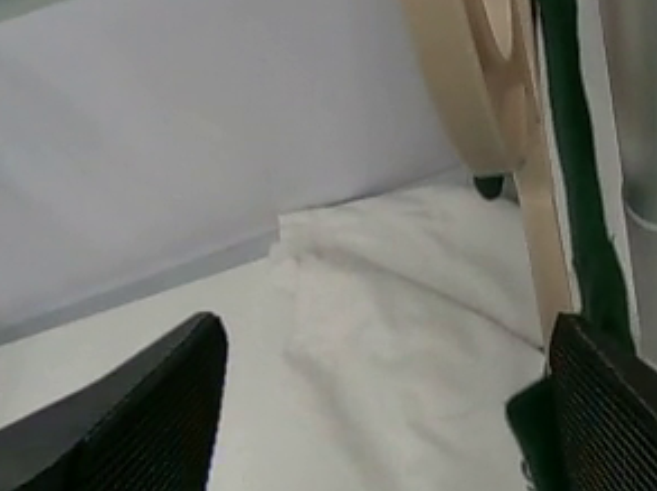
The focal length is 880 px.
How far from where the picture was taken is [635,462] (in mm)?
94

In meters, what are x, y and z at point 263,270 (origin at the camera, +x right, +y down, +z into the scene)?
(-0.048, 0.018, 0.677)

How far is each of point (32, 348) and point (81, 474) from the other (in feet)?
2.19

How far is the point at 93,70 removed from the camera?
0.51 meters

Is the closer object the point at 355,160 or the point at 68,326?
the point at 355,160

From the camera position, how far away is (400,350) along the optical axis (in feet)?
2.00

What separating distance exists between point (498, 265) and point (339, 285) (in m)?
0.12

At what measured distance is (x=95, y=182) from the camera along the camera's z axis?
599mm

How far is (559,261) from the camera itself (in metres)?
0.18

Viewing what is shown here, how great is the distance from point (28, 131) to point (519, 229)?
330mm

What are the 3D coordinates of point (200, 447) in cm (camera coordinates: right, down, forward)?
(-1.8, 2.9, 12.9)

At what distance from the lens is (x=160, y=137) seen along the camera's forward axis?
0.57 meters

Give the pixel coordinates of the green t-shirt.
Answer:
(561,102)

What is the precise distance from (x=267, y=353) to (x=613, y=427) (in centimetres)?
55.0

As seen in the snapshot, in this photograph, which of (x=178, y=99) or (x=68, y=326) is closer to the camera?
(x=178, y=99)

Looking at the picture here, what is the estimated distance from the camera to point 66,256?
668mm

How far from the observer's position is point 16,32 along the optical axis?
474 mm

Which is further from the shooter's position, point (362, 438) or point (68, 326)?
point (68, 326)
